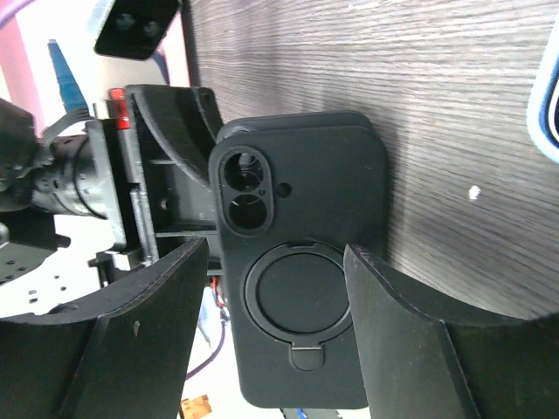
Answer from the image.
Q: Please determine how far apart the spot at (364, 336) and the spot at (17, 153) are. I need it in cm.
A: 20.2
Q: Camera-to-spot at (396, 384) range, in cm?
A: 8.4
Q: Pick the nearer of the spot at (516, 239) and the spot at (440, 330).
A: spot at (440, 330)
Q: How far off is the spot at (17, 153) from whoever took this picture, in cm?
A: 18.7
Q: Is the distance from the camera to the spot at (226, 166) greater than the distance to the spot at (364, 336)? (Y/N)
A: Y
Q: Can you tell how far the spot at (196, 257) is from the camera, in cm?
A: 13.2
